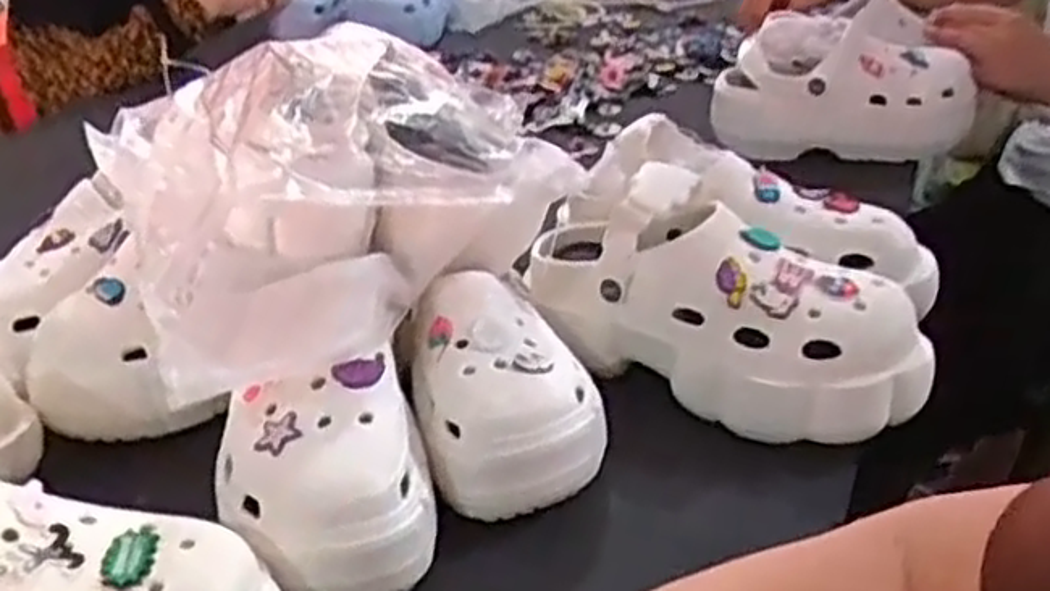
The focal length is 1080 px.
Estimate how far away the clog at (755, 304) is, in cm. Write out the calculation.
Edge pixels: (559, 225), (911, 419)
Physical span ≈ 25.9 cm
Span in pixels = √((911 - 559)² + (419 - 225)²) = 402 px
Depth = focal length × physical span / span in pixels = 1080 × 25.9 / 402 = 69.6 cm
